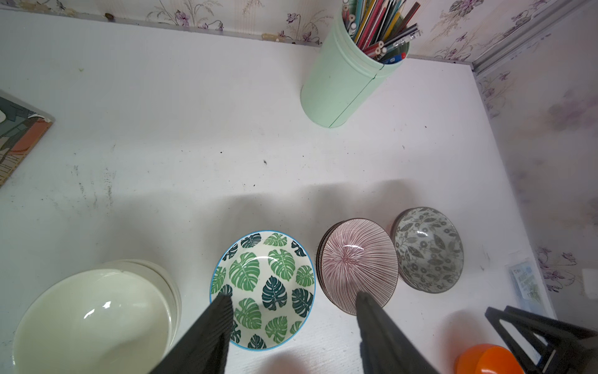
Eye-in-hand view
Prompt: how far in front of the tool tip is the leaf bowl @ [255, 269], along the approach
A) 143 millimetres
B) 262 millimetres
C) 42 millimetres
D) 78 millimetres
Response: A

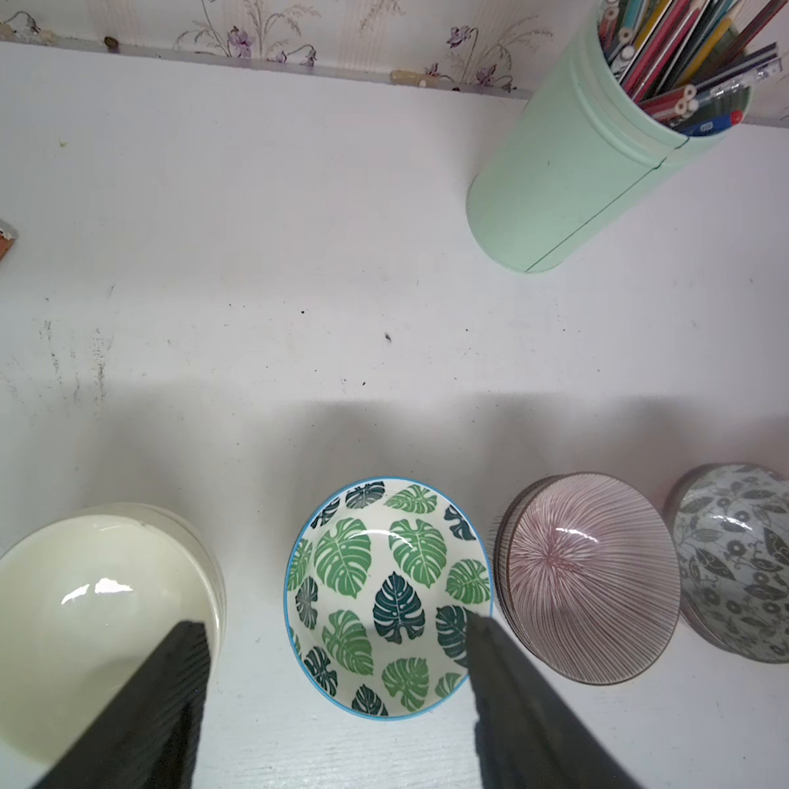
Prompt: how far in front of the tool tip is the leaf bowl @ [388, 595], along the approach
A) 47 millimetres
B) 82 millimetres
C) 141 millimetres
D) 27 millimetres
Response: C

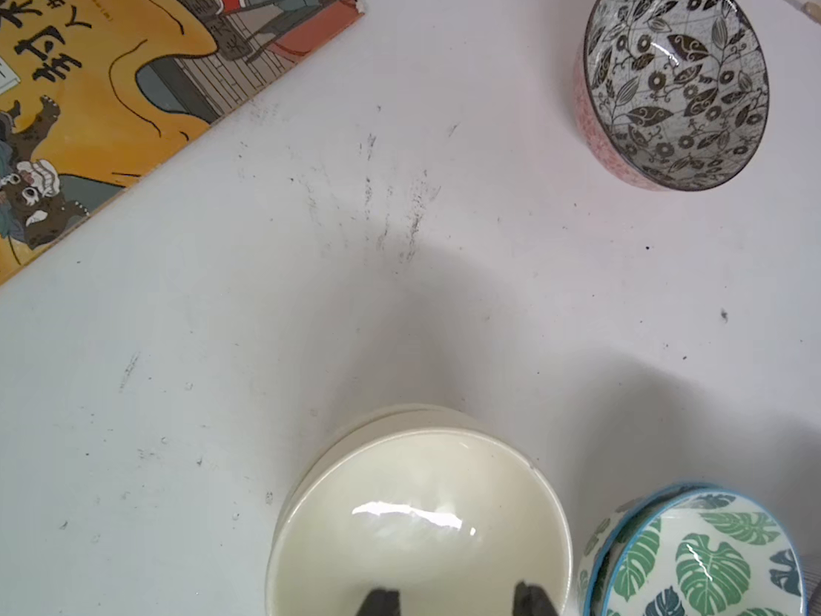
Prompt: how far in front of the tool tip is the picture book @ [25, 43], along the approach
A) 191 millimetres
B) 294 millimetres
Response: A

